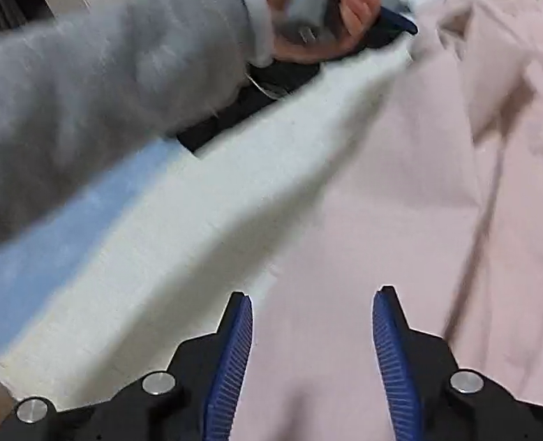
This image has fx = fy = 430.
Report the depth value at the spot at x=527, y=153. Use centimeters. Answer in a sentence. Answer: From where the picture was taken, the spot at x=527, y=153 is about 23.2 centimeters away.
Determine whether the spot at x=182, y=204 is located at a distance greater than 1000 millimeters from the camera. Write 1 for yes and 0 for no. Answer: 0
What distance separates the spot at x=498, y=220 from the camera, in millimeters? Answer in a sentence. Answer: From the lens, the spot at x=498, y=220 is about 207 millimeters away.
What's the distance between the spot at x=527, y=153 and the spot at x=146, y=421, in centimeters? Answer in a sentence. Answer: Measured point to point, the spot at x=527, y=153 and the spot at x=146, y=421 are 25.7 centimeters apart.
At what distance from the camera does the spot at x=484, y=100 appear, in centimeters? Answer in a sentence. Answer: From the viewpoint of this photo, the spot at x=484, y=100 is 25.8 centimeters away.
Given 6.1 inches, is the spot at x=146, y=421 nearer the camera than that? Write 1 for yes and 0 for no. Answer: 1
